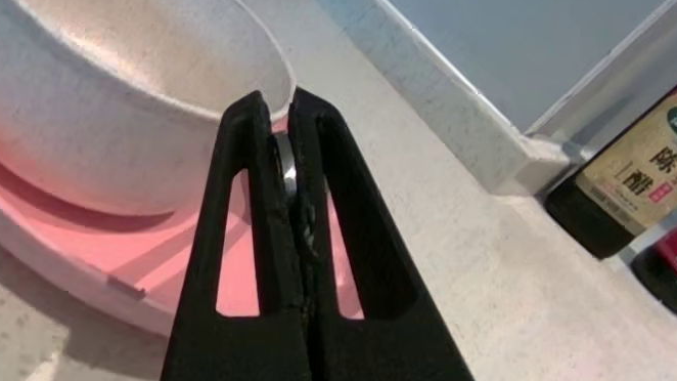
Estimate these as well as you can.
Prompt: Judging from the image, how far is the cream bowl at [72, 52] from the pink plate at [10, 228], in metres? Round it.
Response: 0.05 m

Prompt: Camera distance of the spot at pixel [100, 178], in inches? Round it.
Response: 7 in

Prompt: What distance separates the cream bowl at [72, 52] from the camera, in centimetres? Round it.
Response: 15 cm

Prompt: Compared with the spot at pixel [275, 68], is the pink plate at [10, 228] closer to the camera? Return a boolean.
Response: true

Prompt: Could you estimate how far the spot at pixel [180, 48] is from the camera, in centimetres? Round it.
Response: 26 cm

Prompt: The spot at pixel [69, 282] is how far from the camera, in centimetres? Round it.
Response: 16 cm

